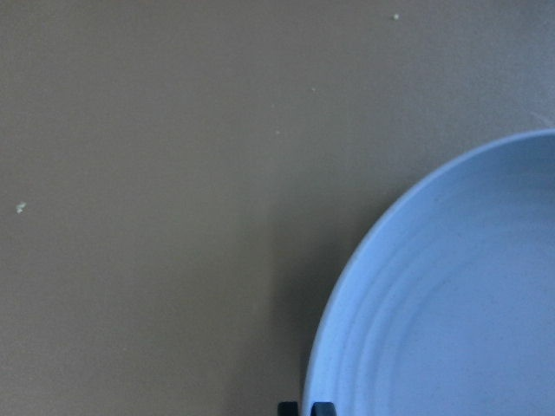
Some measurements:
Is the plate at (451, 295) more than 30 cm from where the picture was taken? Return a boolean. false
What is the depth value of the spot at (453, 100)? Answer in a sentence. The distance between the lens and the spot at (453, 100) is 18.0 cm.
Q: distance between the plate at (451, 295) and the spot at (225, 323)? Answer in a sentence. As the crow flies, the plate at (451, 295) to the spot at (225, 323) is 9.9 cm.
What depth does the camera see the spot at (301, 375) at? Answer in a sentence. The depth of the spot at (301, 375) is 16.7 cm.
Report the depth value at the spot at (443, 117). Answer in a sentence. In camera coordinates, the spot at (443, 117) has a depth of 17.9 cm.
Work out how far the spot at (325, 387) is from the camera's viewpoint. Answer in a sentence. Relative to the camera, the spot at (325, 387) sits at a depth of 16.6 cm.
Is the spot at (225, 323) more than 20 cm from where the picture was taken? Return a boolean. false
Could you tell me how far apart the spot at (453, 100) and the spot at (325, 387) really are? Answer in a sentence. Measured point to point, the spot at (453, 100) and the spot at (325, 387) are 13.6 cm apart.
